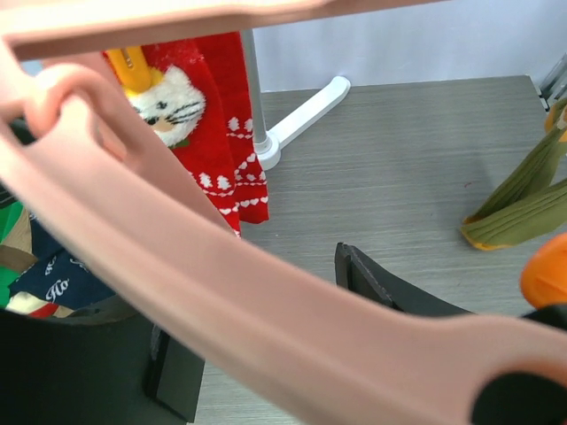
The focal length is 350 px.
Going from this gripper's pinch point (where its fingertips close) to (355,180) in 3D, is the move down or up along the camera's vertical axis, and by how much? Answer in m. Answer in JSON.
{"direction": "up", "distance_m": 0.064}

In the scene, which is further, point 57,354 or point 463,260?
point 463,260

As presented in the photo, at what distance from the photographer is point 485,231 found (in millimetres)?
408

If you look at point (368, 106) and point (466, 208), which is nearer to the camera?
point (466, 208)

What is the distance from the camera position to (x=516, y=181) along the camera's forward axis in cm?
36.6

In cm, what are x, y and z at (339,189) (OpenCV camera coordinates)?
(7.9, -3.2, 50.1)

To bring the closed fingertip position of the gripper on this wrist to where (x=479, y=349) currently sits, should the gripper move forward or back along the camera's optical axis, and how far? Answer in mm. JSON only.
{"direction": "back", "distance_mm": 102}

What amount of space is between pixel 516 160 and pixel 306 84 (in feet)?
1.12

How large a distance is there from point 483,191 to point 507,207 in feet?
0.36

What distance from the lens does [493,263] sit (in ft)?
1.44

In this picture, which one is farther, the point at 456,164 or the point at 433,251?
the point at 456,164

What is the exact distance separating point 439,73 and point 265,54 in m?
0.29

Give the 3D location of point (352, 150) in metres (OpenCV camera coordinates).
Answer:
(0.103, -0.093, 0.529)

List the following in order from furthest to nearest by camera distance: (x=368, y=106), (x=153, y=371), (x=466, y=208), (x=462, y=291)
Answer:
(x=368, y=106) > (x=466, y=208) > (x=462, y=291) > (x=153, y=371)

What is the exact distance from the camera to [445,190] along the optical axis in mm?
488

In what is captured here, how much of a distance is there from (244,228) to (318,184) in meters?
0.12

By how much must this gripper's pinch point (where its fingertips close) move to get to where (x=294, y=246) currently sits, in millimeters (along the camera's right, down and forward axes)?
(16, 29, 319)

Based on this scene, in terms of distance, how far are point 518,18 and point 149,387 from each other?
62.5cm

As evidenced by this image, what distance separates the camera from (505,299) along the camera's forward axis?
417mm

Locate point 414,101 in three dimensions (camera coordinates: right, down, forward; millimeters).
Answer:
(211, -180, 563)

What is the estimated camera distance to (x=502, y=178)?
0.49m

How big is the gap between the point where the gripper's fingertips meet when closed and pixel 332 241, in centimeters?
32.5

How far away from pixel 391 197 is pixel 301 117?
0.18m

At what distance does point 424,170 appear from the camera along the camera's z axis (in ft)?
1.66

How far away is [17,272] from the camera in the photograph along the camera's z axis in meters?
0.47

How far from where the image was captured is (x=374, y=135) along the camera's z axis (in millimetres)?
539

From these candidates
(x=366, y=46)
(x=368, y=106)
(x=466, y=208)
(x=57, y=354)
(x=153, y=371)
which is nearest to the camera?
(x=57, y=354)
